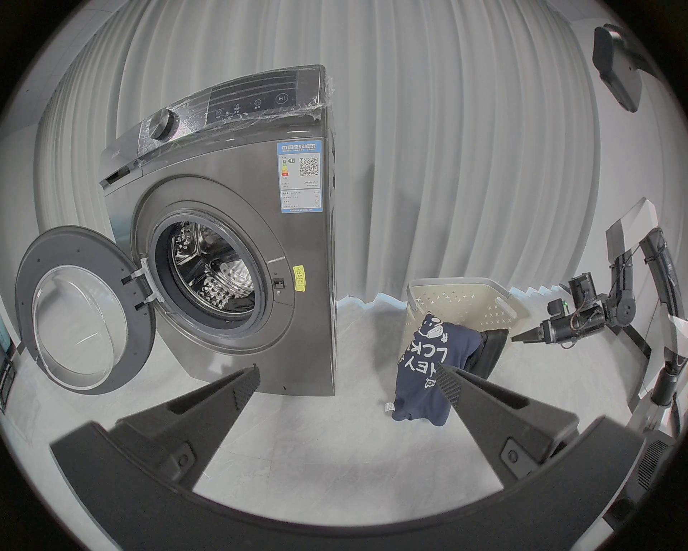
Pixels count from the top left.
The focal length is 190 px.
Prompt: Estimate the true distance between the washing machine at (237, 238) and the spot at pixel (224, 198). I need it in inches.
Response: Approximately 2.9 in

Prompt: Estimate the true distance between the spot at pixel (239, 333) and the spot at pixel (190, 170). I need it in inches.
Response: Approximately 14.7 in

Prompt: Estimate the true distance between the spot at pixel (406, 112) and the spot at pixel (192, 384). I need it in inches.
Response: Approximately 56.8 in

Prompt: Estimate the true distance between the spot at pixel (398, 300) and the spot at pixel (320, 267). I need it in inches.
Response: Approximately 32.1 in

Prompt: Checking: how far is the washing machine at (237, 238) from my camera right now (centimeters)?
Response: Approximately 30.9 cm

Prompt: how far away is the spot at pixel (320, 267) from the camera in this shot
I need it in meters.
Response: Approximately 0.332 m

